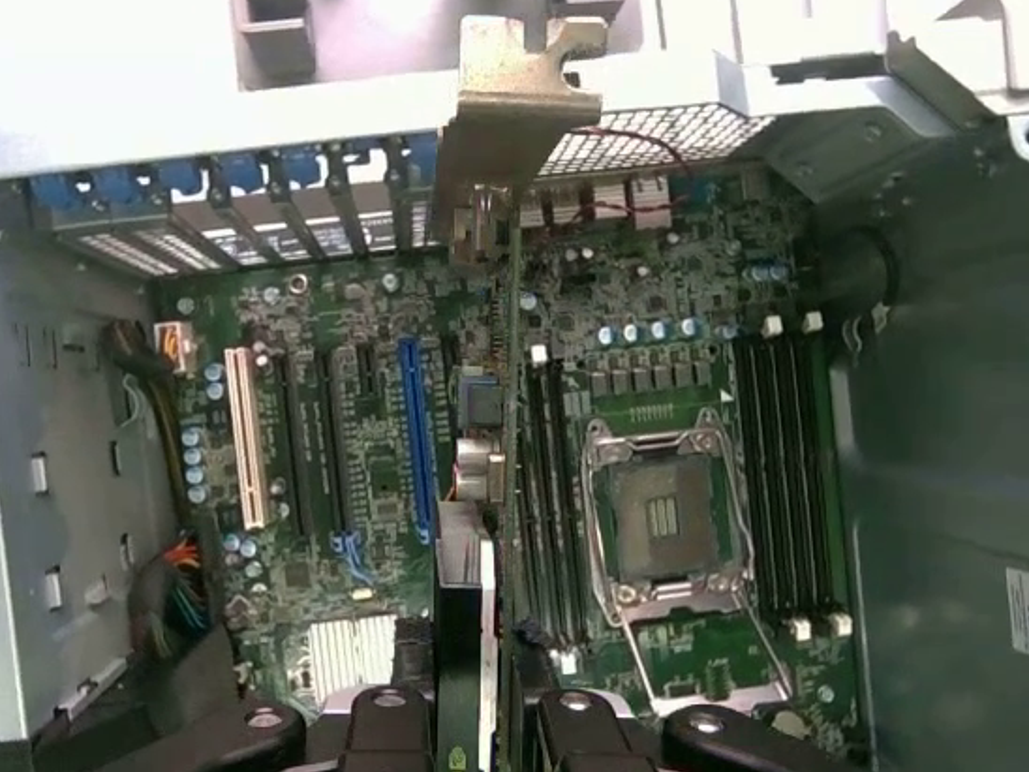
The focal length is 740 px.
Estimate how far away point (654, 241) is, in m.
0.36
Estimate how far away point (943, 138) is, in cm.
23.5
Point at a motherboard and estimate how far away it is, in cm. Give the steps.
Pixel: (671, 571)
Edge pixels: (215, 541), (832, 457)
Size in pixels = sqrt((832 - 215)^2 + (541 - 457)^2) = 623 px
Actual size ≈ 30.7 cm
Depth = focal length * actual size / size in pixels = 740 * 30.7 / 623 = 36.5 cm
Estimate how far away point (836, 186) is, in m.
0.30
